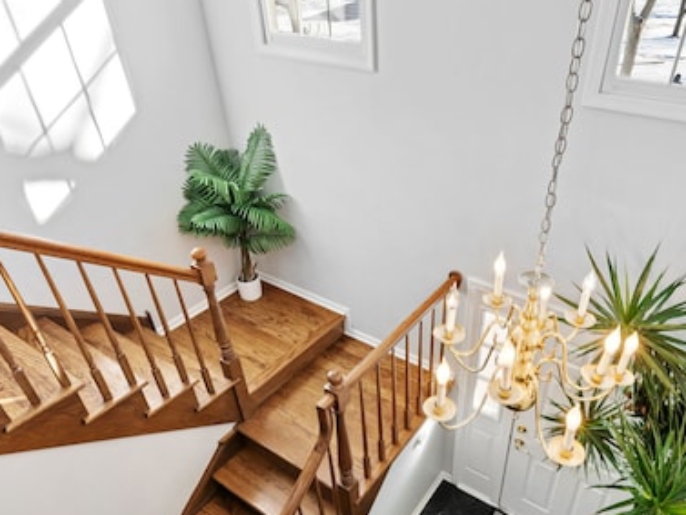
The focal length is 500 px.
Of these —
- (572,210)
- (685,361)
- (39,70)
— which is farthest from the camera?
(39,70)

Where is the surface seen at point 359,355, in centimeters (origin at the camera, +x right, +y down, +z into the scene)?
(14, 75, 374)

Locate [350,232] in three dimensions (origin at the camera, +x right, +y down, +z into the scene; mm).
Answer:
(72, -166, 3462)

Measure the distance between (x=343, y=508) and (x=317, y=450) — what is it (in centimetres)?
73

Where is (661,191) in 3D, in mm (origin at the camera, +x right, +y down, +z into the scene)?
(1412, -291, 2054)

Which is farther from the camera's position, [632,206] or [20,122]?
[20,122]

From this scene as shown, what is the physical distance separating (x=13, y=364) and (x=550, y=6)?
2616 millimetres

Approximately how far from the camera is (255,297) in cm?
414

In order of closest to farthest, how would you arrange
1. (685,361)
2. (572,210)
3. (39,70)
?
(685,361) → (572,210) → (39,70)

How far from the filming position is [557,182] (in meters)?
2.34

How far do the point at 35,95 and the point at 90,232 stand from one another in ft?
2.71

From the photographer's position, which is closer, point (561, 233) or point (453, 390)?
point (561, 233)

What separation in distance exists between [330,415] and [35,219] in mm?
2136

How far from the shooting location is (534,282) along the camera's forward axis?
1499 mm

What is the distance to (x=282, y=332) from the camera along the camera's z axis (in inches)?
149

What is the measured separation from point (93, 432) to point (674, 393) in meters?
2.58

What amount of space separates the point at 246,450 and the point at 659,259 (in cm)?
275

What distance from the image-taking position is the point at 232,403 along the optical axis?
3.15m

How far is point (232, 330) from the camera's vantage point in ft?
12.6

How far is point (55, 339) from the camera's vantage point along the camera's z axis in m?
3.16

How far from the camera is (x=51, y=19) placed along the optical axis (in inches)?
116

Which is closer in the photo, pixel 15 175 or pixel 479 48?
pixel 479 48

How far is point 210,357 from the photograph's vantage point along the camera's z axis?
3.51m
